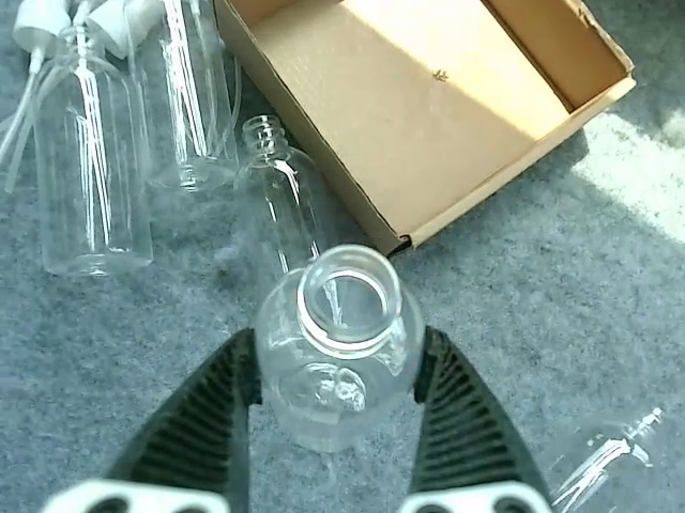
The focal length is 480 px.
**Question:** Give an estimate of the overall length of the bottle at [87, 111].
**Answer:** About 0.122 metres.

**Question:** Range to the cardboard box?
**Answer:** About 0.267 metres.

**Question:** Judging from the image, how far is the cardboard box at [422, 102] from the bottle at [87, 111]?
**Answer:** About 0.172 metres.

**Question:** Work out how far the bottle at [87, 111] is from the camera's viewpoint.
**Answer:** About 0.239 metres.

